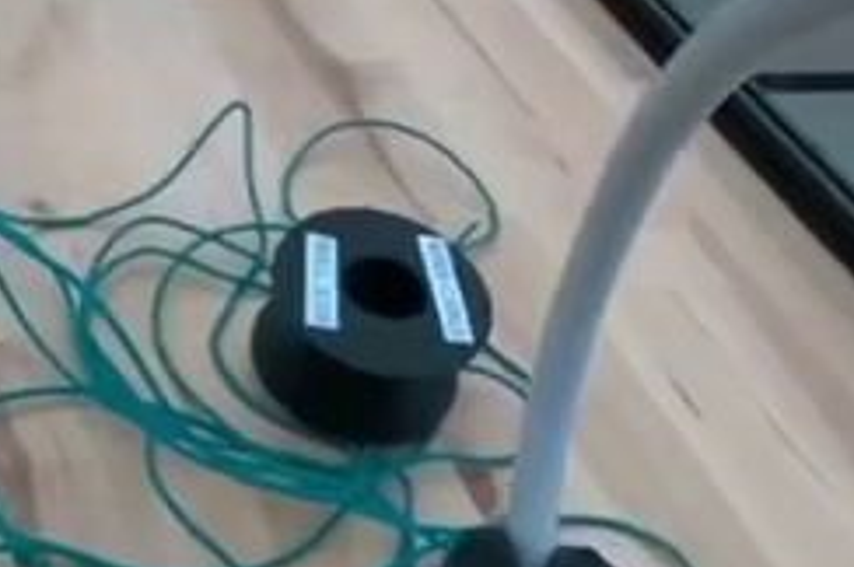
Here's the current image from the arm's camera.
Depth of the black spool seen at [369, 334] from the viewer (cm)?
It's about 32.4 centimetres away.
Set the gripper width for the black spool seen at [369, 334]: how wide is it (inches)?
Maybe 2.4 inches.
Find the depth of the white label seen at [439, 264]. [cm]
Depth: 35.1 centimetres.
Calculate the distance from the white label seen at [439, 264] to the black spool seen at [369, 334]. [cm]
Looks like 4.1 centimetres.
